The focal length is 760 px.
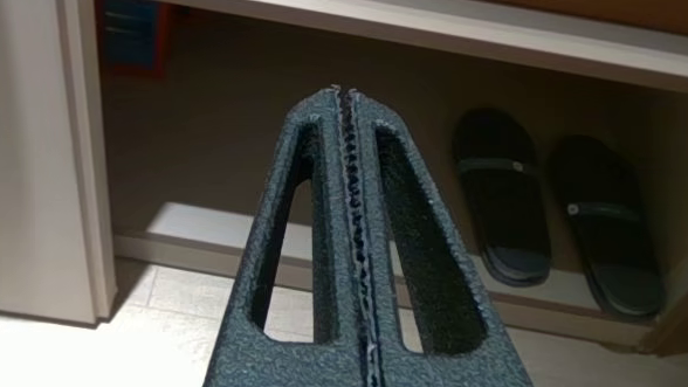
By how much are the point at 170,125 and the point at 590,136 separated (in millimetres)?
578

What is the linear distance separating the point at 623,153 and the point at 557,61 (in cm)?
46.3

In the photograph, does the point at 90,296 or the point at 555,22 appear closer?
the point at 555,22

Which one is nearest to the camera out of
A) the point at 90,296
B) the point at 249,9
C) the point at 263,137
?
the point at 249,9

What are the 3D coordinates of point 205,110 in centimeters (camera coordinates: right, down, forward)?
(-19.3, -11.5, 101.8)

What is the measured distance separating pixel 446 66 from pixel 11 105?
69.1cm

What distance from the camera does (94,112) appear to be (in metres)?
0.63

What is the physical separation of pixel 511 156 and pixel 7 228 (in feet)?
2.07

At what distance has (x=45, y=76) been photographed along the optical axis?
57.9 cm

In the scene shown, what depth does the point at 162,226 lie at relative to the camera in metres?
0.90

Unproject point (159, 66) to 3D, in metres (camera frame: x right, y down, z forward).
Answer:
(-0.262, -0.181, 1.037)

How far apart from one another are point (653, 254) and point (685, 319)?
8.1 cm

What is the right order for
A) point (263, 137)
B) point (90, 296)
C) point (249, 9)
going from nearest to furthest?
point (249, 9), point (90, 296), point (263, 137)

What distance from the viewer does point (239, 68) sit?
107.8cm

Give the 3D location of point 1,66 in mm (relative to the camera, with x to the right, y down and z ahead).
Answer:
(-274, -102, 571)

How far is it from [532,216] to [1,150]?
0.62 m

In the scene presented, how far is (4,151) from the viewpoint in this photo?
64.6cm

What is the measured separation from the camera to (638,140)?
1035 mm

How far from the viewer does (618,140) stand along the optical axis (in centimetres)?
108.2

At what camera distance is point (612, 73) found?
65.3 centimetres

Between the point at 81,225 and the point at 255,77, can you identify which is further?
the point at 255,77

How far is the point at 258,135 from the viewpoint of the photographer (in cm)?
100.9
